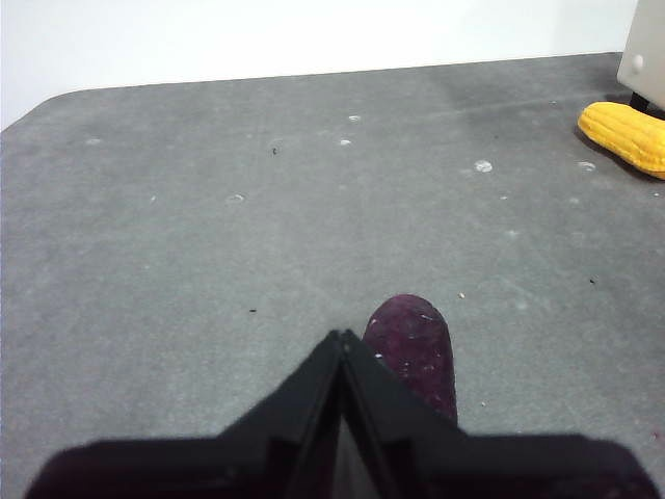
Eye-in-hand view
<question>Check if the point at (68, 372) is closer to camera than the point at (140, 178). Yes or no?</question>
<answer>Yes.</answer>
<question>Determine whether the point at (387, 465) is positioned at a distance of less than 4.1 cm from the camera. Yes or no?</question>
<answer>No.</answer>
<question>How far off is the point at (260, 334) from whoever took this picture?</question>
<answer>27.9 cm.</answer>
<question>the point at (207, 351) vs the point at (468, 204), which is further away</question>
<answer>The point at (468, 204).</answer>
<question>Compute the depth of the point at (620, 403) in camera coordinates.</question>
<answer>22.8 cm.</answer>
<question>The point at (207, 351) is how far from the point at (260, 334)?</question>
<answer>3.1 cm.</answer>
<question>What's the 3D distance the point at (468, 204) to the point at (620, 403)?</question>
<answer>19.3 cm.</answer>
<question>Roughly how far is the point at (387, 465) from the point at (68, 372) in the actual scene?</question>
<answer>25.4 cm.</answer>
